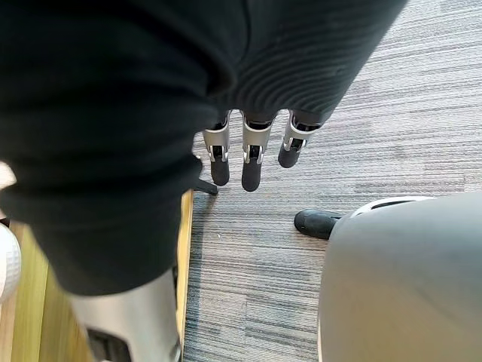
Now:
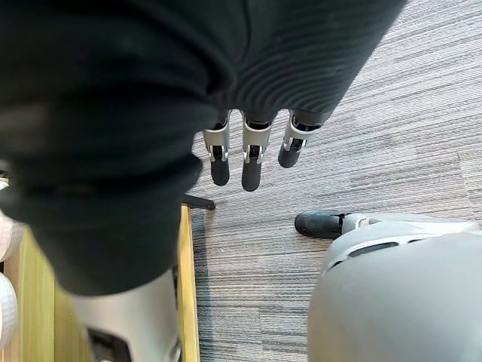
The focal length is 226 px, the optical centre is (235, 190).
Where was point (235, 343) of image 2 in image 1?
[219, 326]
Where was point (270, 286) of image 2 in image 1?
[261, 276]
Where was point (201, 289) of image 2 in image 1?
[193, 271]
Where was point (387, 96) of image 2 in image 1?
[406, 108]
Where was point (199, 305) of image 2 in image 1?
[189, 285]
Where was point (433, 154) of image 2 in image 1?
[440, 172]
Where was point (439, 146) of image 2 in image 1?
[447, 166]
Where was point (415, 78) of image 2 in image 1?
[436, 93]
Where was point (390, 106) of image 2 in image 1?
[407, 118]
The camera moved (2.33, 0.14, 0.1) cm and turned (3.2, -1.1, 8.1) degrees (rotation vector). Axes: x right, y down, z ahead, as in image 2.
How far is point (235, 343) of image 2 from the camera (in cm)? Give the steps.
Same point in image 1: (219, 326)
Lens distortion: small
Corrected for the turn = (219, 326) rotated by (-3.2, 1.1, -8.1) degrees = (244, 344)
Disparity in x = 244 - 235 = 9 px, too small to triangulate
Depth by eye ≈ 58.1 cm
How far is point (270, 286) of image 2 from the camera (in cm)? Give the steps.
Same point in image 1: (261, 276)
Lens distortion: small
Corrected for the turn = (261, 276) rotated by (-3.2, 1.1, -8.1) degrees = (279, 286)
Disparity in x = 279 - 270 = 9 px, too small to triangulate
Depth by eye ≈ 56.1 cm
